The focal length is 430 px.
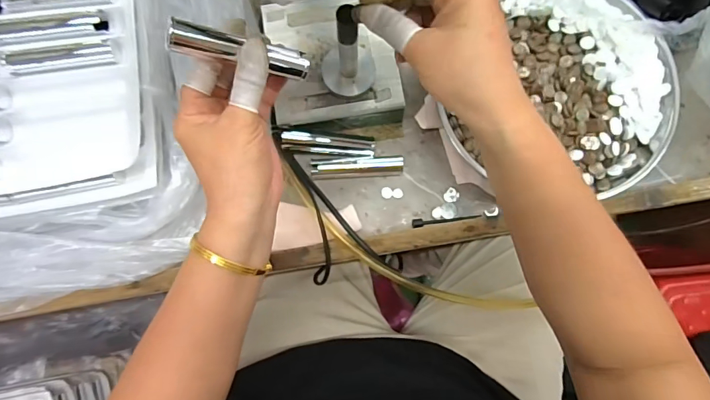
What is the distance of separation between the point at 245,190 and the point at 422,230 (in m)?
0.190

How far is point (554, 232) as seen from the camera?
0.933 feet

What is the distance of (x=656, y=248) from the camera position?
3.267 feet

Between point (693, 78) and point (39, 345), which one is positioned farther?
point (39, 345)

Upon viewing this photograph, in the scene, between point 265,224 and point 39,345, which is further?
point 39,345

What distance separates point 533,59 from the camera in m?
0.423

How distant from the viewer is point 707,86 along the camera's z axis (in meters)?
0.421

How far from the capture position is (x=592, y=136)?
16.02 inches

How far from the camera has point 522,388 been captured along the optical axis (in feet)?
1.519

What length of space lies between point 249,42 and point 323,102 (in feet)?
0.464

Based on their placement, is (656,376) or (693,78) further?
(693,78)

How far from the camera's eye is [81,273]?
14.30 inches

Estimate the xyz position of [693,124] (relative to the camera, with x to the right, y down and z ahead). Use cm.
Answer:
(34.8, -7.8, 43.8)

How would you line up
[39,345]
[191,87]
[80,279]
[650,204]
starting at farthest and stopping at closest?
[39,345]
[650,204]
[80,279]
[191,87]

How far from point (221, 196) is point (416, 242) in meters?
0.199

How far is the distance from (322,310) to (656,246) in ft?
2.893

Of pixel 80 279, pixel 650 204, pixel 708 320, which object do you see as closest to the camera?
pixel 80 279

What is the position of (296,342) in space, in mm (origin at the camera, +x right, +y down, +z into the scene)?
(-66, 160, 482)

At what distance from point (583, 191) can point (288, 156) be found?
261 mm

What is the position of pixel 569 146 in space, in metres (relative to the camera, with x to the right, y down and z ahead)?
(0.204, -0.051, 0.406)

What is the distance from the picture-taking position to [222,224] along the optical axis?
11.11 inches

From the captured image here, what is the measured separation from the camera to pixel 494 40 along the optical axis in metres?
0.254

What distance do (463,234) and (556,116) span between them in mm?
141
